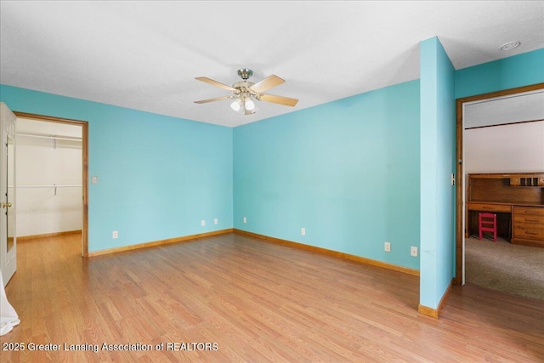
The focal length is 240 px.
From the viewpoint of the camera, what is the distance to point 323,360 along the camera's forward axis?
1.60 m

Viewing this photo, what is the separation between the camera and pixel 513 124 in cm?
516

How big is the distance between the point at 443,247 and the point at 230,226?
4283 mm

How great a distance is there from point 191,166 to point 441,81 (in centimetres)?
432

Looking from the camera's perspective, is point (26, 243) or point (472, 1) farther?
point (26, 243)

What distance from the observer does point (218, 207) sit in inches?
214

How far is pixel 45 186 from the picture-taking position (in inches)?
197

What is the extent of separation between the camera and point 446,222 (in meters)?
2.46

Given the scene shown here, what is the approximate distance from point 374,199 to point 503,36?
2.07 meters

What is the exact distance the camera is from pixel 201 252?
13.3 feet

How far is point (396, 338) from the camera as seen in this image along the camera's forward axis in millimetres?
1821

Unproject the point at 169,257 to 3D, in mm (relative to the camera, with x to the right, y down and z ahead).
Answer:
(-1629, 1203, 3814)

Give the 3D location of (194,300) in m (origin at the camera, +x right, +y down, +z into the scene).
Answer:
(-0.79, 1.20, 2.43)

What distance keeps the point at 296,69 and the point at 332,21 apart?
849 millimetres

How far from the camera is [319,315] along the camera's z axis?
214cm

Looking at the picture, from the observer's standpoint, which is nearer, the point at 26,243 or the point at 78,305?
the point at 78,305

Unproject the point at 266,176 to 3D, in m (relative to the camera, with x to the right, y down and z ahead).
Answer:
(-0.11, -0.11, 4.96)

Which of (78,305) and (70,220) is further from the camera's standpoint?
(70,220)

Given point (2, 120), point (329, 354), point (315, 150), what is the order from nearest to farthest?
point (329, 354) → point (2, 120) → point (315, 150)

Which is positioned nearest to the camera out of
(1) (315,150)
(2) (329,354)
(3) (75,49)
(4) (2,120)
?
(2) (329,354)

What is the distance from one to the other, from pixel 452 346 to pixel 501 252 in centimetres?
345

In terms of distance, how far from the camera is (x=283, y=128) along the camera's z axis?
461 centimetres

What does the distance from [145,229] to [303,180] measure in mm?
3017
